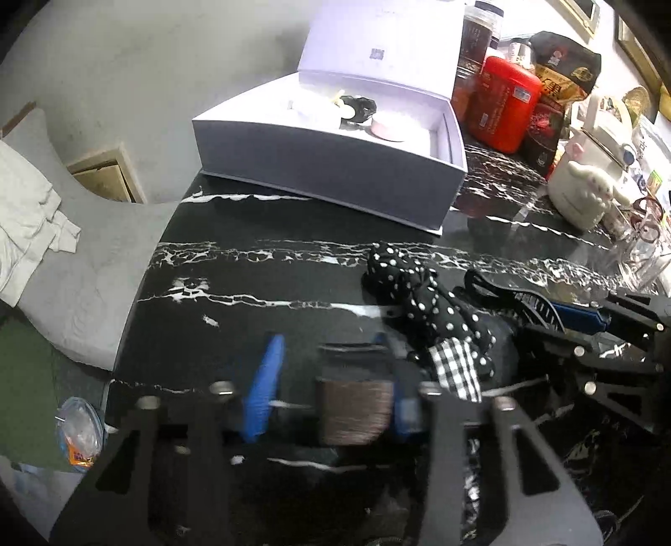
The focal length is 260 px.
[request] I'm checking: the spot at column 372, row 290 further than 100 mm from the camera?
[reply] yep
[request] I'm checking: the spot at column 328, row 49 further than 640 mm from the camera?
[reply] nope
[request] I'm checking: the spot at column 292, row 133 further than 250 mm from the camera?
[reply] nope
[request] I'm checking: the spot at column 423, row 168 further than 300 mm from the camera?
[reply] nope
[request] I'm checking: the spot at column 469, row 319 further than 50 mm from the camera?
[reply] yep
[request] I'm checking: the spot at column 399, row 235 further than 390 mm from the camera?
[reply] nope
